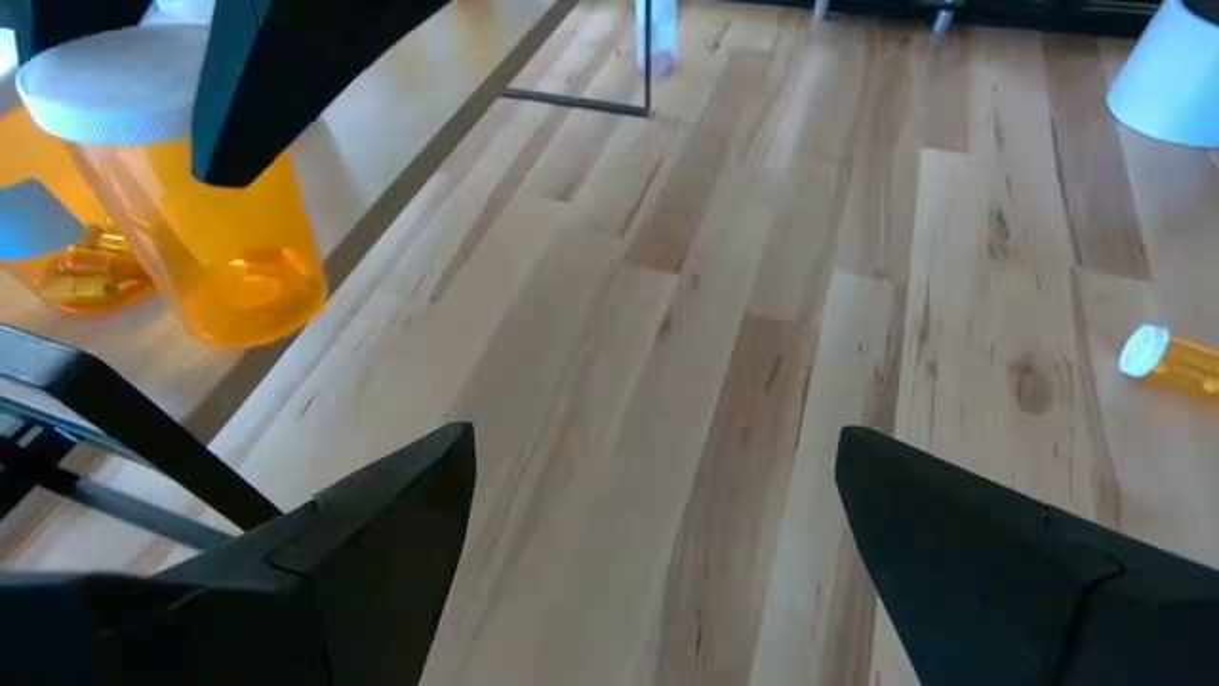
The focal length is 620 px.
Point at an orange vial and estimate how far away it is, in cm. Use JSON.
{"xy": [1170, 361], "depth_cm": 30.9}
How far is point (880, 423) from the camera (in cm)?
31.5
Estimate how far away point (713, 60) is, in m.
0.55
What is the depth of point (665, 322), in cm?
36.5
